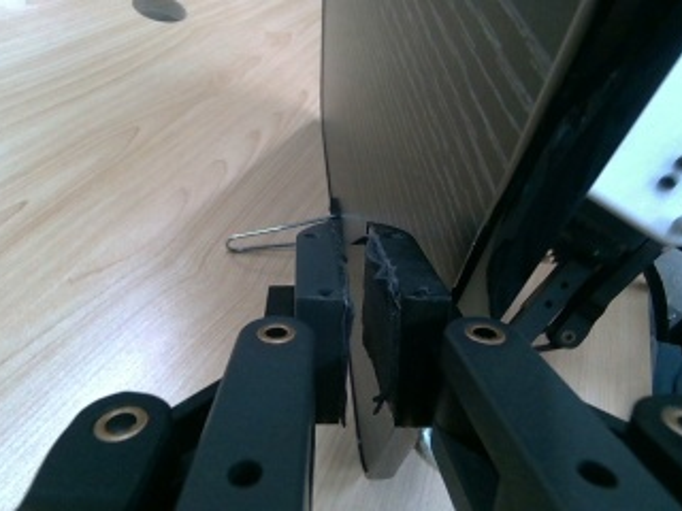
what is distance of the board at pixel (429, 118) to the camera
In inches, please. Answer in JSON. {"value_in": 4.6}
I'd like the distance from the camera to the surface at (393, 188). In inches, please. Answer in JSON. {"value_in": 6.8}
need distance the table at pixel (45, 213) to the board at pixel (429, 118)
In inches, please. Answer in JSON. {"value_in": 9.3}
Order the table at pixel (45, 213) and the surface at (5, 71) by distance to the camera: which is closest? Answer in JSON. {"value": "table at pixel (45, 213)"}
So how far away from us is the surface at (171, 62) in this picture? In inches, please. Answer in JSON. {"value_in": 15.0}
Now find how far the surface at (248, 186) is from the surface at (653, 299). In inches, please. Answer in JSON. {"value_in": 15.6}
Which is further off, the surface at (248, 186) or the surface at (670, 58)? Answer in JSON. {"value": "surface at (248, 186)"}
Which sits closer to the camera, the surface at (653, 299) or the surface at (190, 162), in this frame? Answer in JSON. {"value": "surface at (190, 162)"}
